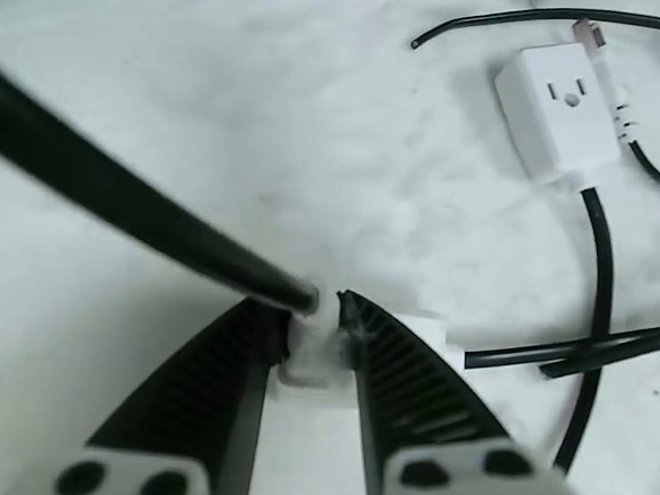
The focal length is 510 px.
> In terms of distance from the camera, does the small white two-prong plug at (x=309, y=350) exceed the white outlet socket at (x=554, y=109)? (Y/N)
N.
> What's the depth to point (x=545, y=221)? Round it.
0.18 metres.
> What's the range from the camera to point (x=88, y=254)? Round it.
0.15 metres.
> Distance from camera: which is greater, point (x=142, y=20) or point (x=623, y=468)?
Point (x=142, y=20).
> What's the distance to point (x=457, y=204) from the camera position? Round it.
0.17 metres.
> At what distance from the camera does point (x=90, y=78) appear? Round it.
0.17 metres.
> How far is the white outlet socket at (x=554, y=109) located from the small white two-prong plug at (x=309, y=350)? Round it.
0.12 metres.
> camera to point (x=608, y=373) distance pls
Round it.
0.16 metres.
